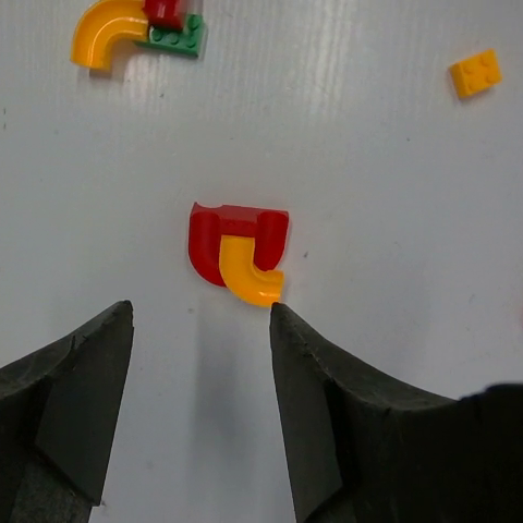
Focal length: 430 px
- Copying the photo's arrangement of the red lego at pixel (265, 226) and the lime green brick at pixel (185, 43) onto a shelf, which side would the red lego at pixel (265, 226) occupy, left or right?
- Right.
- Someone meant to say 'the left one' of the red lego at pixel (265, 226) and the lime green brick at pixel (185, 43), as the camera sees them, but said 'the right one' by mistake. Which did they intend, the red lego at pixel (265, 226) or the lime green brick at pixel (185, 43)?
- The lime green brick.
